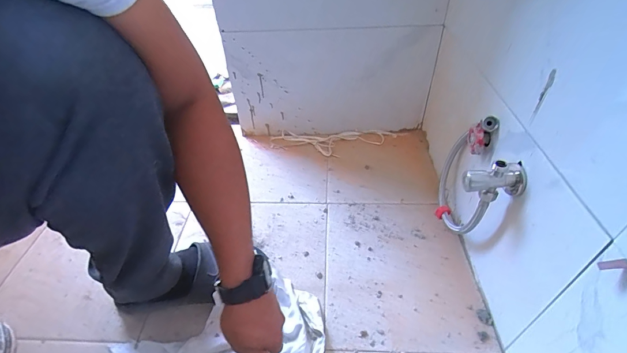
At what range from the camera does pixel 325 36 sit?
743 millimetres

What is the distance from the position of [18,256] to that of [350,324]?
2.250 ft

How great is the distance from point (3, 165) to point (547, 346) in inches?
23.11

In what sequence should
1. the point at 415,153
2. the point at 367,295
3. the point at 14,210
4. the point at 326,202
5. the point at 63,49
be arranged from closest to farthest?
the point at 63,49, the point at 14,210, the point at 367,295, the point at 326,202, the point at 415,153

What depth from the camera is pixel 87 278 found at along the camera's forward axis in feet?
2.108

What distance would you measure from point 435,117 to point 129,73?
783 millimetres

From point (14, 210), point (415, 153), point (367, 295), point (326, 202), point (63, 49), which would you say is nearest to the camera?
point (63, 49)

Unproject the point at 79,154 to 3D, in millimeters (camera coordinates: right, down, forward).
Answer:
(-184, -18, 261)

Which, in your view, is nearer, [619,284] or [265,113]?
[619,284]

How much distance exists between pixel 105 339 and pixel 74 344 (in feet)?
0.155

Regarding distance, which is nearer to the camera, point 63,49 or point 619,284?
point 63,49

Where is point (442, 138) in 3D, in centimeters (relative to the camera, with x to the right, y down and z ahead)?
(35.2, -10.3, 90.1)

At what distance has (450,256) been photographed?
631 millimetres

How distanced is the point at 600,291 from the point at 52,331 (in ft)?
2.526

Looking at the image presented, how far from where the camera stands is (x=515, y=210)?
1.555 ft

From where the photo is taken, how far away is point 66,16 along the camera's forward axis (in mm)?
228

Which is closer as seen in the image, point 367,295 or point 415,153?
point 367,295

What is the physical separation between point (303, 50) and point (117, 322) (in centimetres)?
66.1

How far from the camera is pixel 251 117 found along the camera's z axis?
2.974 feet

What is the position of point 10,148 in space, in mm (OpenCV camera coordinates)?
(-218, -20, 239)

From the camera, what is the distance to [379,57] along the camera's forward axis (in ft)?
2.671

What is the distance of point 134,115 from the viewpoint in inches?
10.82

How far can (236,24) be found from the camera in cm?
73.9
